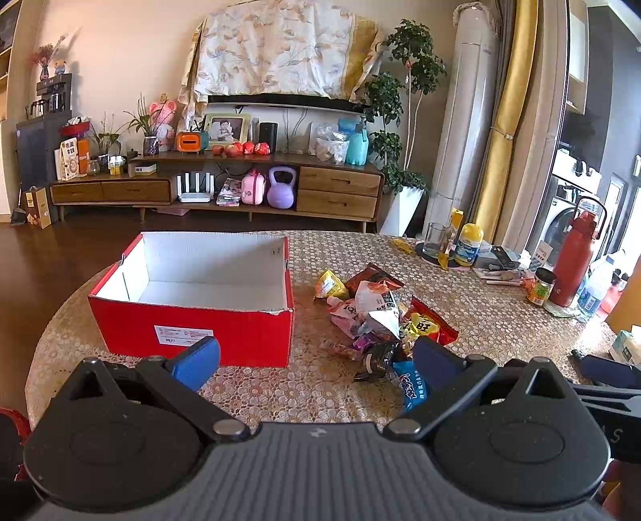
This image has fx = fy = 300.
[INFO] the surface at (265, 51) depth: 1.54 metres
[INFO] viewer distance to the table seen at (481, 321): 0.55 metres
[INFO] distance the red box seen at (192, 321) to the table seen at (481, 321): 0.54 metres
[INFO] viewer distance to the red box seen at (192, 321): 0.34 metres
